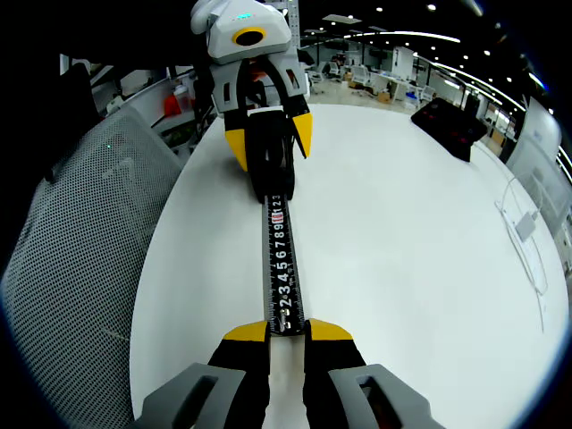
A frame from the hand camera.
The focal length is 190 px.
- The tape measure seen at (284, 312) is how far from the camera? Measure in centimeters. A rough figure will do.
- 12 cm
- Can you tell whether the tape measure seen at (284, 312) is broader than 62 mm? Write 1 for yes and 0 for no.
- 0
